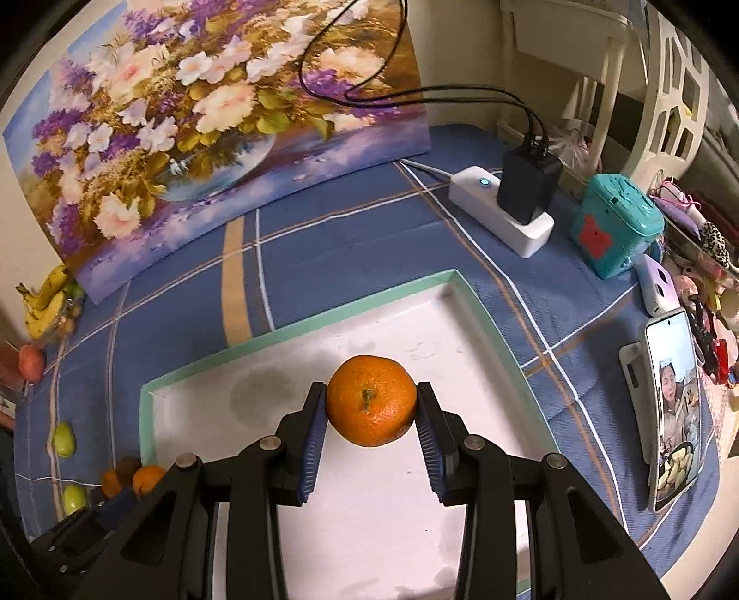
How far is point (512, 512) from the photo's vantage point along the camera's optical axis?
0.048 meters

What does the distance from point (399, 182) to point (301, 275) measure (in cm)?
17.2

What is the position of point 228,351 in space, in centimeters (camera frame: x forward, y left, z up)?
(19.8, 10.7, -2.7)

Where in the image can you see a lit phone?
(672, 411)

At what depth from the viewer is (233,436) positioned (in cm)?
19.0

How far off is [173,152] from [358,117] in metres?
0.231

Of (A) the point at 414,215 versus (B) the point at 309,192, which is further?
(B) the point at 309,192

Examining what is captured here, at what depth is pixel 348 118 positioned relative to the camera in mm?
282

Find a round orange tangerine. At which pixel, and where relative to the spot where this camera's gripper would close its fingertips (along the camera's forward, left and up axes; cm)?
(371, 401), offset (-2.9, 0.0, 0.6)

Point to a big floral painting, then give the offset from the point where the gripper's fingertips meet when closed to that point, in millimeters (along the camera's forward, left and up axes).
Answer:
(216, 138), offset (117, 179, 245)

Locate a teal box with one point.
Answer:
[614,223]

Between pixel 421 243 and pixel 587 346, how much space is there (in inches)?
7.09

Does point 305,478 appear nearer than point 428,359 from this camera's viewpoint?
Yes

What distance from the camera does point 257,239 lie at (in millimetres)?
292

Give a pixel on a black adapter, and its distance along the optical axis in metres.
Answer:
[528,182], 0.185 metres

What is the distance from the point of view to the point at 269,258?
0.272 meters

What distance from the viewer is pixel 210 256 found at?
0.295 m

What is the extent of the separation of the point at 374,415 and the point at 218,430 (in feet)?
0.542

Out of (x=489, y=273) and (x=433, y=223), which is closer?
(x=489, y=273)

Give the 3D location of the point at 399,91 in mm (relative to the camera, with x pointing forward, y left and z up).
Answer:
(269, -38, 280)

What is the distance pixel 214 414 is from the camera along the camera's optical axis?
0.657ft

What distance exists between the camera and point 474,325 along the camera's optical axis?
20.1cm

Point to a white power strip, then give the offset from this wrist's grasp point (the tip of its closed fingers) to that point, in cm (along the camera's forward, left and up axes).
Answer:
(501,217), offset (10.6, -12.5, 13.0)
